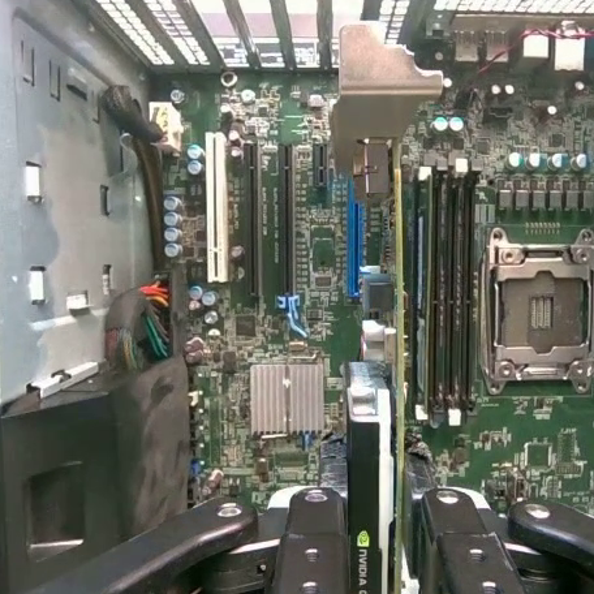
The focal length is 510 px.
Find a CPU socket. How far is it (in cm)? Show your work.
Position in the image: (538, 288)
Opposite edges: (541, 245), (541, 379)
Apparent size = 379 − 245 = 134 px
True size ≈ 8.3 cm
Depth = focal length × true size / apparent size = 510 × 8.3 / 134 = 31.6 cm
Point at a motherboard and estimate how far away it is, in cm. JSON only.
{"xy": [521, 209], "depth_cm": 31.3}
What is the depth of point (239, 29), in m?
0.247
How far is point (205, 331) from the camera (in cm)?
31.2
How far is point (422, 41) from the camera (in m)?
0.288
